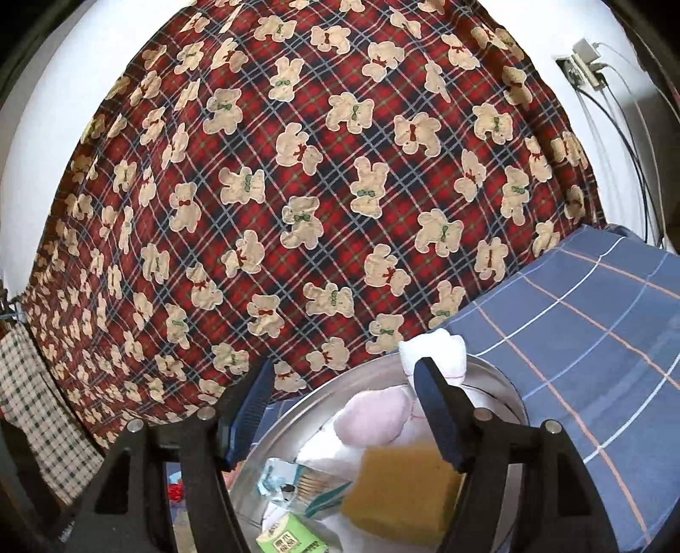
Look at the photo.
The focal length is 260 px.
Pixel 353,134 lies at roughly 0.311 meters from the camera.
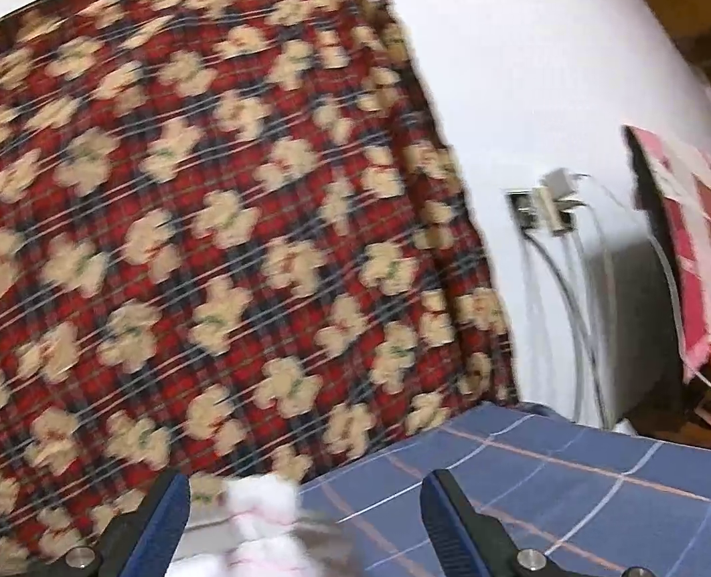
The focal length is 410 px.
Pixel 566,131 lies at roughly 0.772 meters from the camera.
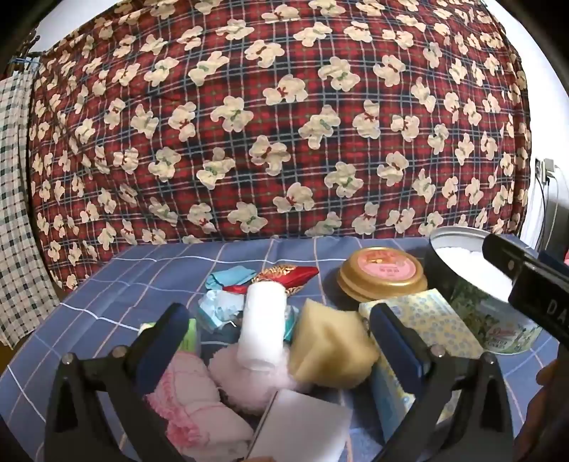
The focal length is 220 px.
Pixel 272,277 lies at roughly 0.260 meters from the camera.
